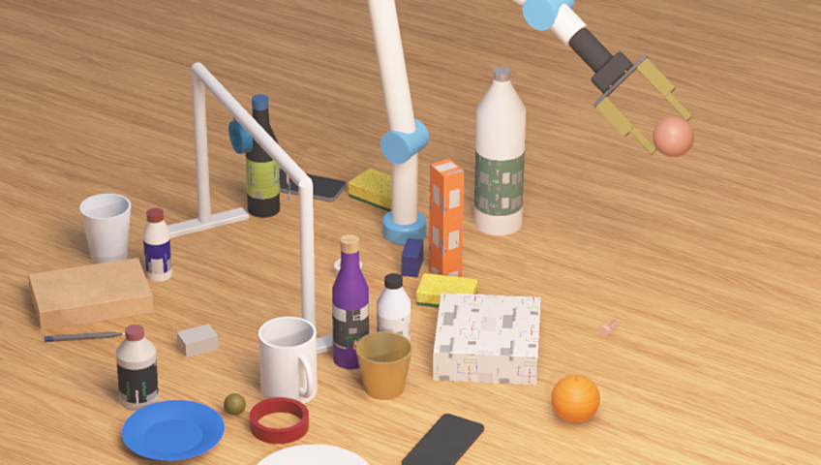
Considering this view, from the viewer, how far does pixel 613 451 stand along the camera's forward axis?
3462 millimetres

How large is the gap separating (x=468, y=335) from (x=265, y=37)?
1.289 metres

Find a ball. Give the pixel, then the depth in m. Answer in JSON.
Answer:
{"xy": [234, 404], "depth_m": 3.519}

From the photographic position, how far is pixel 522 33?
15.547 feet

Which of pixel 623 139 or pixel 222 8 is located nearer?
pixel 623 139

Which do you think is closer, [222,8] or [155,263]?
[155,263]

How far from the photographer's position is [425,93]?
449.9 centimetres

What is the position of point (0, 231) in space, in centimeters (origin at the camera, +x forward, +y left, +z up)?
(402.8, 74.2, 0.3)

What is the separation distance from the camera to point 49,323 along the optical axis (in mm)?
3745

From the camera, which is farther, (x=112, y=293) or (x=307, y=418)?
(x=112, y=293)

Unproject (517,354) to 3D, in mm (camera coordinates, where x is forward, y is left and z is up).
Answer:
(3594, -173, -196)

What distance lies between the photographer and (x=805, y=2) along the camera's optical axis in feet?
16.003

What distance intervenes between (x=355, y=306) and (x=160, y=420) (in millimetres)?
363

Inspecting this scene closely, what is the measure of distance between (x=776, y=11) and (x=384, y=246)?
51.21 inches

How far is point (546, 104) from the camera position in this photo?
446.1cm

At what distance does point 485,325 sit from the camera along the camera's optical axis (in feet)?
12.023

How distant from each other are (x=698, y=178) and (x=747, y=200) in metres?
0.115

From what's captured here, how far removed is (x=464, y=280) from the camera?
3.837 meters
